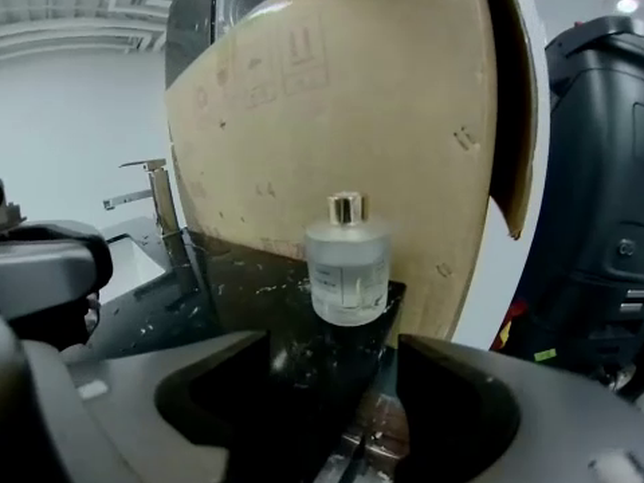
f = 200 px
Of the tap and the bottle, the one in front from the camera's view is the bottle.
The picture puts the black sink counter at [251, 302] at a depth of 18.7 cm.
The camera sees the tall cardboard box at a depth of 16.1 cm.
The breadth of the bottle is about 6.0 cm.
